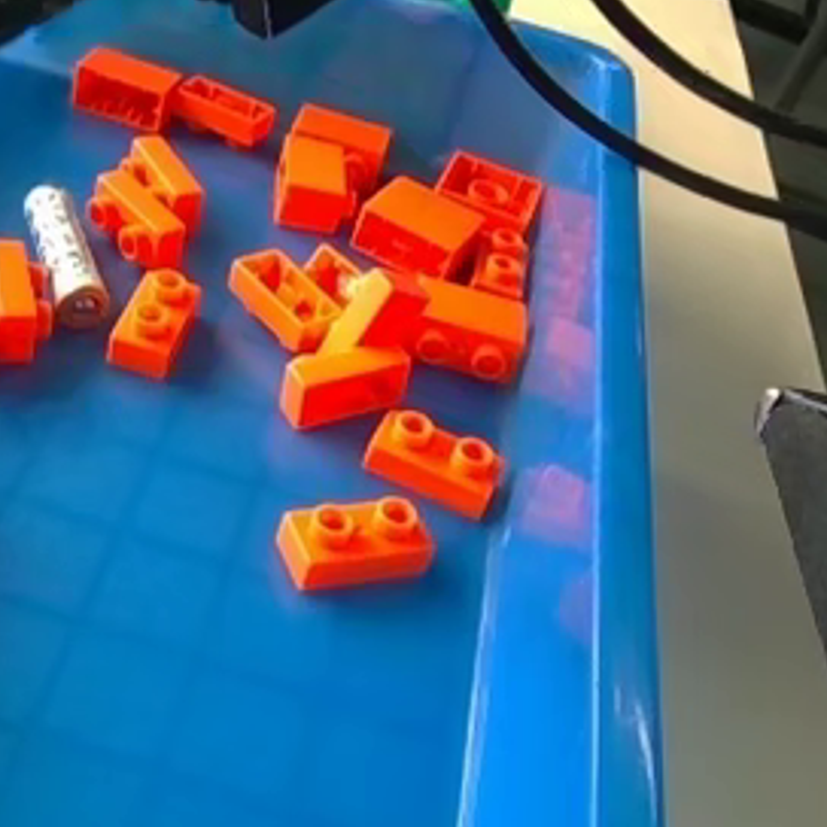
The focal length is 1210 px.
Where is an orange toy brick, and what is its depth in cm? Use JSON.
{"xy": [360, 545], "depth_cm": 25.2}
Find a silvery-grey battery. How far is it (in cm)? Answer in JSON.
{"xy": [80, 302], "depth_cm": 29.8}
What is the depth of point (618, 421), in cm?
22.0
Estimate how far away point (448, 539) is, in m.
0.269
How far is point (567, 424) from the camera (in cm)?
24.2
